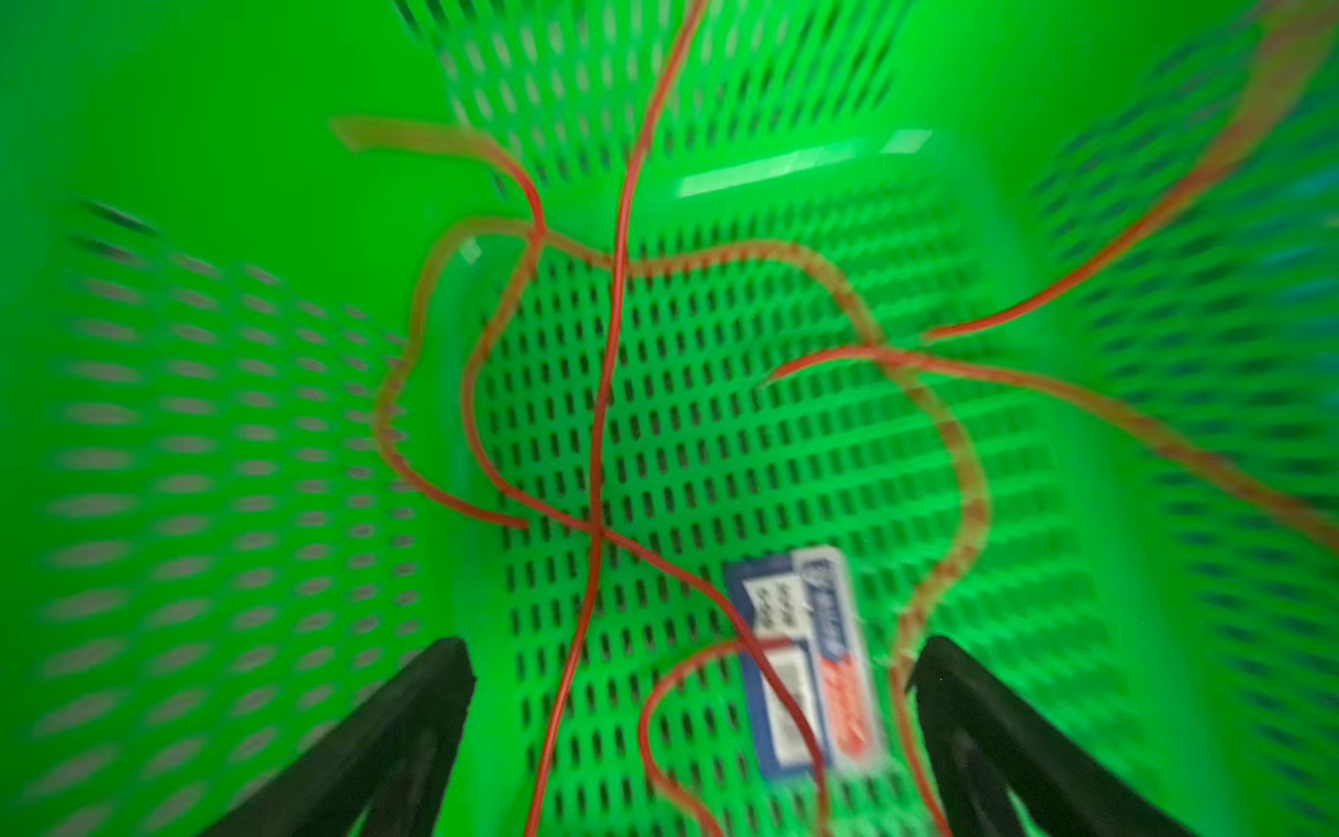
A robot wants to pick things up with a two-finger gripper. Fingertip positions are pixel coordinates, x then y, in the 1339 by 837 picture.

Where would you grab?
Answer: [[822, 319], [842, 403]]

